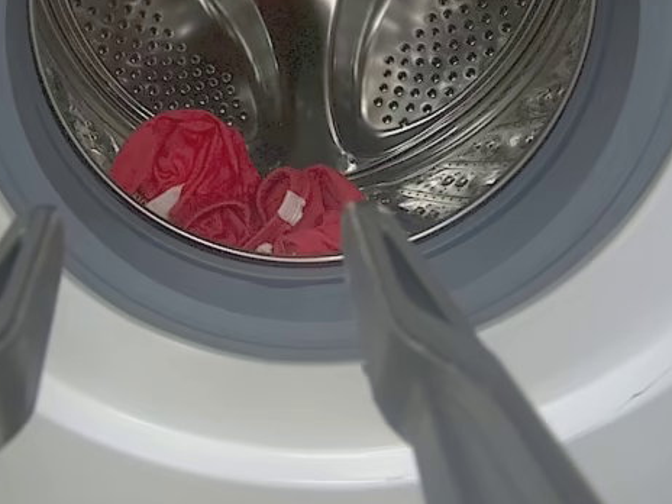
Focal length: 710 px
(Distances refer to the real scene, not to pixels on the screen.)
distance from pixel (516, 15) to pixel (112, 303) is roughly 51.2cm
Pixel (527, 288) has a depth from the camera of 39.5cm.
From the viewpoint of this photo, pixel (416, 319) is 8.8cm away.
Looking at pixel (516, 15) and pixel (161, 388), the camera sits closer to pixel (161, 388).
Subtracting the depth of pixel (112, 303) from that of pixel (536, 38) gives 32.7cm.
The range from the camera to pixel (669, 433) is 43.4cm.
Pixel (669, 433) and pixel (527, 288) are 12.1cm apart.
